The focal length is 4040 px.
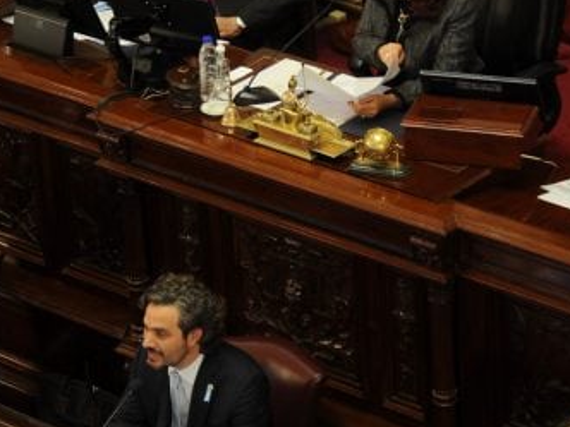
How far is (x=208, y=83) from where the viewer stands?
12.0 m

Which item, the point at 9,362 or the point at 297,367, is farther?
the point at 9,362

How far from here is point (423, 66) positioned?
40.1 ft

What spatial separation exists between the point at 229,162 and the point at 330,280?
0.44 meters

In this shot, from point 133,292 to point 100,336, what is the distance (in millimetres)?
764

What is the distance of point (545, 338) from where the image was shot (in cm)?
1078

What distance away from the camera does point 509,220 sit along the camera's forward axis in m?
10.7

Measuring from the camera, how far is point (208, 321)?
1047 cm

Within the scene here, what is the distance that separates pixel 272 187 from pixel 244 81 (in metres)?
1.00

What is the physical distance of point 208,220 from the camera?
12.0 meters

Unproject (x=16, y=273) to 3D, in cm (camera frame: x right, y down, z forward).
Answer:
(-91, 20, 1364)

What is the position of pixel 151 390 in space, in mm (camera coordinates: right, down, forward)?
(-355, 472, 10780)

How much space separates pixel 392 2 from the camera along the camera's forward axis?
40.4 ft

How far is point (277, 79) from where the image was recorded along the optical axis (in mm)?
12281

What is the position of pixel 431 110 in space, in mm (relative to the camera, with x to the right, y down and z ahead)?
(407, -285, 11197)

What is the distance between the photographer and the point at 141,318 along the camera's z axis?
40.7 ft

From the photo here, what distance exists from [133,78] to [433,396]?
1641 millimetres

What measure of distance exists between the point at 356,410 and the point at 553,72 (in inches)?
61.2

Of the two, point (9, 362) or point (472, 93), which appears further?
point (9, 362)

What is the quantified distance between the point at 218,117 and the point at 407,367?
1078 mm
